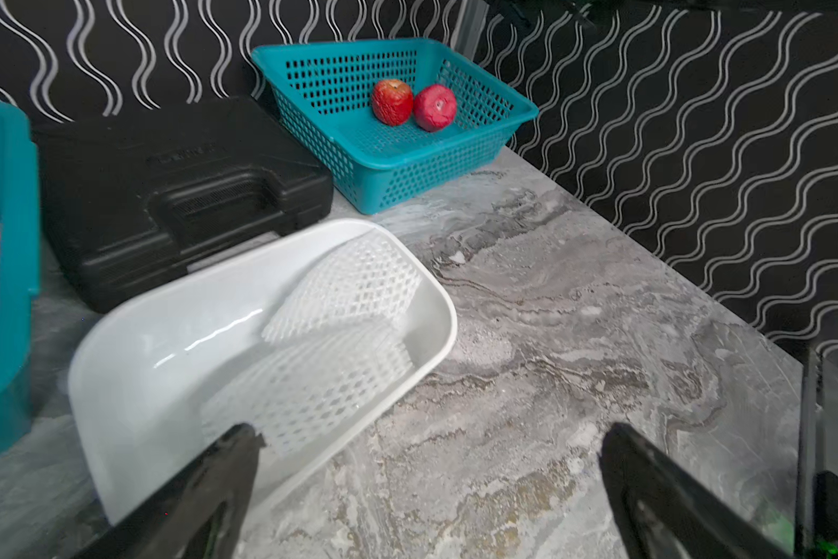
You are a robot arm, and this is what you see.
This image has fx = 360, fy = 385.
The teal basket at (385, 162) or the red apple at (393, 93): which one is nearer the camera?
The teal basket.
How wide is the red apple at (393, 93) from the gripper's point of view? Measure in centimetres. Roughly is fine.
7 cm.
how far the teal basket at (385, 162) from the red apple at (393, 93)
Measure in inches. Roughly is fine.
10 in.
